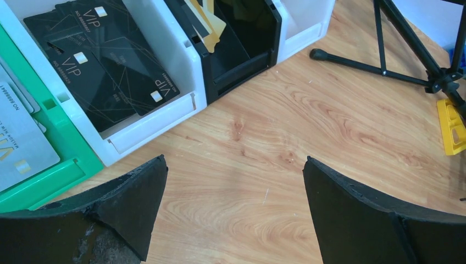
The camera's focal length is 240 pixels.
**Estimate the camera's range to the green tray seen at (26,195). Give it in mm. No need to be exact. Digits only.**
184

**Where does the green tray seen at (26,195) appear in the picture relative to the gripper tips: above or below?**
below

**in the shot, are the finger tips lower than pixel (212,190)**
no

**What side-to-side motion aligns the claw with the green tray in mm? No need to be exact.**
left 164

